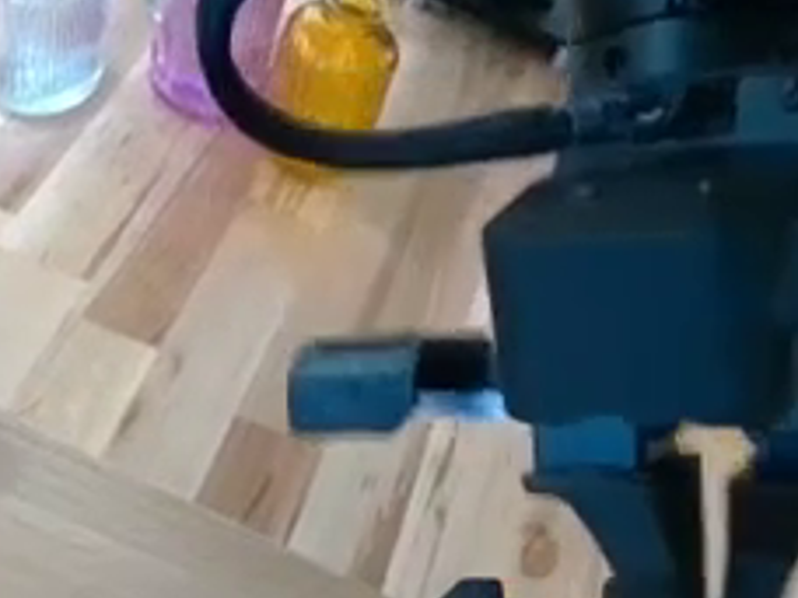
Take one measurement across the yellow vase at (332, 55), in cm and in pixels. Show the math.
Physical size ≈ 6.2 cm
Edge pixels: (278, 55), (397, 55)
Apparent size = 397 − 278 = 119 px
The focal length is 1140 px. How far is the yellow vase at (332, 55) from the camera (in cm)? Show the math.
Depth = focal length × physical size ÷ apparent size = 1140 × 6.2 ÷ 119 = 59.4 cm
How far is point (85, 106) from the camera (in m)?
0.602
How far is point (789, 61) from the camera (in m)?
0.212
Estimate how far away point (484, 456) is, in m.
0.552
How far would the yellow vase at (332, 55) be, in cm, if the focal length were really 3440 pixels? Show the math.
Depth = focal length × physical size ÷ apparent size = 3440 × 6.2 ÷ 119 = 179.2 cm
